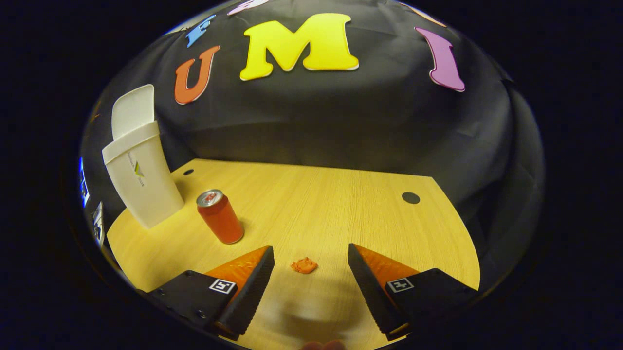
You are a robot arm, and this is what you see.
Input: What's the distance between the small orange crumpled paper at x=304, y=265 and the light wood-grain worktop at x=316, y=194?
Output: Somewhere around 22.9 cm.
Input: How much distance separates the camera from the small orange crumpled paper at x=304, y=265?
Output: The camera is 22.4 cm from the small orange crumpled paper at x=304, y=265.
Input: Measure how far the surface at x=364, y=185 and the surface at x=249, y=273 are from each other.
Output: Roughly 41.9 cm in a straight line.
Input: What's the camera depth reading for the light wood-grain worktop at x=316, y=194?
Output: The light wood-grain worktop at x=316, y=194 sits about 41.9 cm away.
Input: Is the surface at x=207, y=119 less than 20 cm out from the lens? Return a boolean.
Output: false
